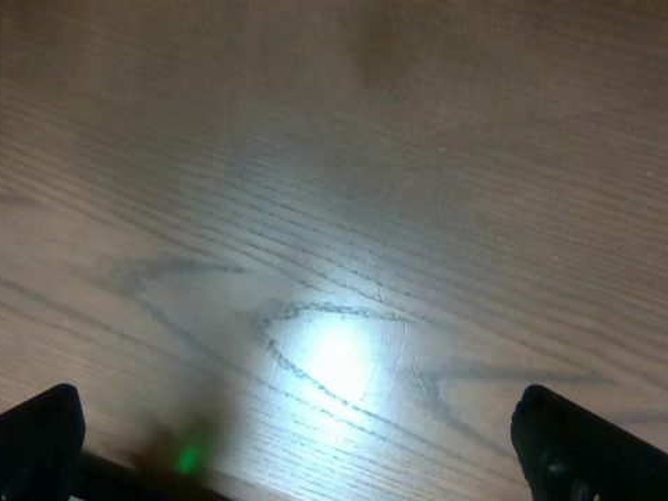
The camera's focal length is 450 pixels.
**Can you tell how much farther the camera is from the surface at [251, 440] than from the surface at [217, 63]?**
It's 7.4cm farther away.

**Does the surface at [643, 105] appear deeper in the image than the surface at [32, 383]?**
no

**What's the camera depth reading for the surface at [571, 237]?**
Its depth is about 25.4cm.

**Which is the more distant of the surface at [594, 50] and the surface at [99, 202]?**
the surface at [99, 202]

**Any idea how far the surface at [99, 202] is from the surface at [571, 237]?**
That's roughly 27.9cm.

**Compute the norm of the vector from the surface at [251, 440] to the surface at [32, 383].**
About 17.6cm.

